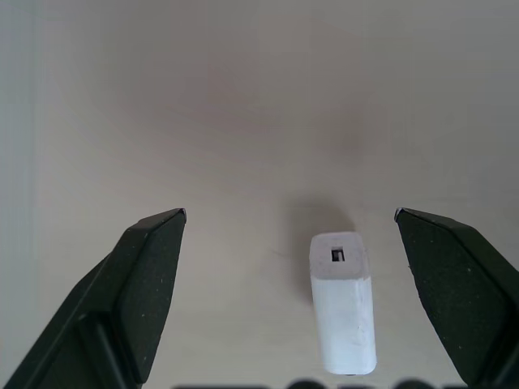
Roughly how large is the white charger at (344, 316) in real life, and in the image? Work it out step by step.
Real span ≈ 5.9 cm
Edges: (336, 233), (351, 374)
Apparent span = √((351 - 336)² + (374 - 233)²) = 142 px
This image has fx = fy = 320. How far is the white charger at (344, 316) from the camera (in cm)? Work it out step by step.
Distance = focal length · real span / apparent span = 320 · 5.9 / 142 = 13.3 cm
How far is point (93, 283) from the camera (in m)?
0.062
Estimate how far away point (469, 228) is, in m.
0.077
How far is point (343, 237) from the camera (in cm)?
13.5
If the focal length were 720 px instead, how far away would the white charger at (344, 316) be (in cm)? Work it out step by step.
Distance = focal length · real span / apparent span = 720 · 5.9 / 142 = 29.9 cm
